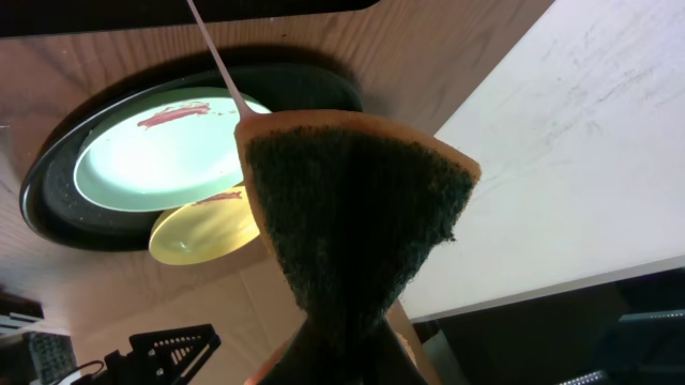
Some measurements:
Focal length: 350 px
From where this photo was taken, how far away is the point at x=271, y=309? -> 1005 millimetres
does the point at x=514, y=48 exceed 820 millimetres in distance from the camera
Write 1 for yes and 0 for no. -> 0
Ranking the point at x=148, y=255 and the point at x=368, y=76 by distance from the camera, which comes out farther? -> the point at x=148, y=255
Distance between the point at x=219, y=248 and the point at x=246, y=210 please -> 93 millimetres
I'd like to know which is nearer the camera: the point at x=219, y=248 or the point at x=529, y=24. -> the point at x=529, y=24
